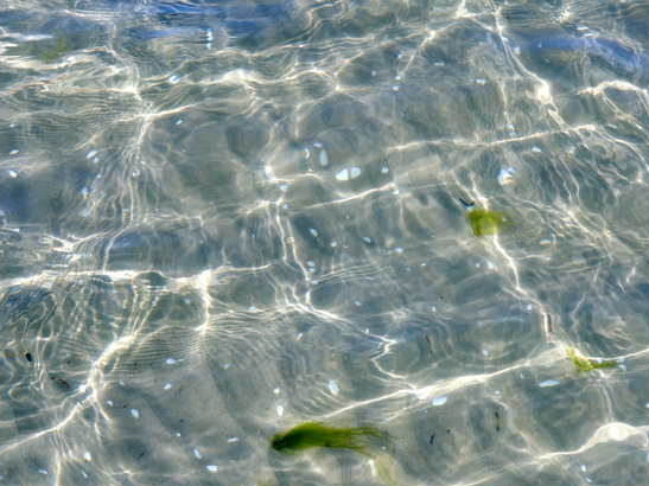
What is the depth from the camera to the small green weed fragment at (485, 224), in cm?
448.0
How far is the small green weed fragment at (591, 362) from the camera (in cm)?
399.1
